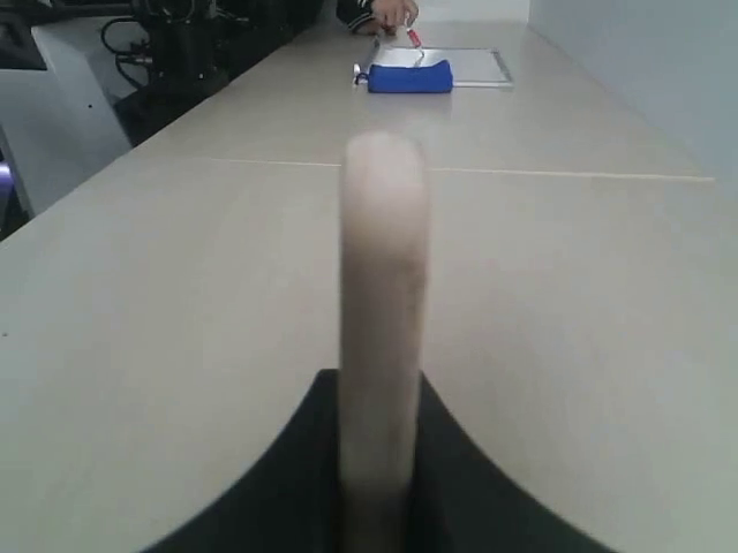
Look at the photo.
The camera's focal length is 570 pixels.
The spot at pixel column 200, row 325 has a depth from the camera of 405 mm.
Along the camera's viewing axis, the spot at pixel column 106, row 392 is 347 mm out.
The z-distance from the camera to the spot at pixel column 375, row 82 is 1009 mm.
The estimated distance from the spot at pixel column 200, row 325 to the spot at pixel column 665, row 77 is 728 mm.
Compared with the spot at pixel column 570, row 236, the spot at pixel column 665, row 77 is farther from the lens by 270 mm.
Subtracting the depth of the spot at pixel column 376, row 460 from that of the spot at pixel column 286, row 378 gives 273 mm.
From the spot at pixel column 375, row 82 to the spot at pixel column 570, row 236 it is 586 mm.
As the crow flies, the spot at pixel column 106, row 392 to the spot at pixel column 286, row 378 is 108 mm.
